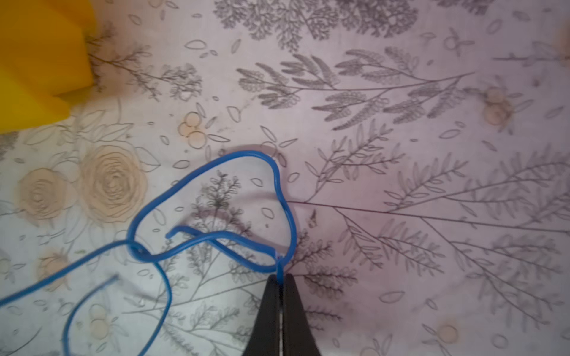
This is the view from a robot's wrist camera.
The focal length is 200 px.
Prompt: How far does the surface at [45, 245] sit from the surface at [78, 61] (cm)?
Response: 9.3 cm

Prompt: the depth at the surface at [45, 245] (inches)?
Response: 4.3 in

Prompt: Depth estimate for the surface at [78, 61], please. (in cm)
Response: 9.8 cm

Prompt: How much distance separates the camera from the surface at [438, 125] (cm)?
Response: 9.3 cm

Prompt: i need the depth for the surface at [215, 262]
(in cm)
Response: 10.1 cm

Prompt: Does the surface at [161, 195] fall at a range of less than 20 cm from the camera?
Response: yes

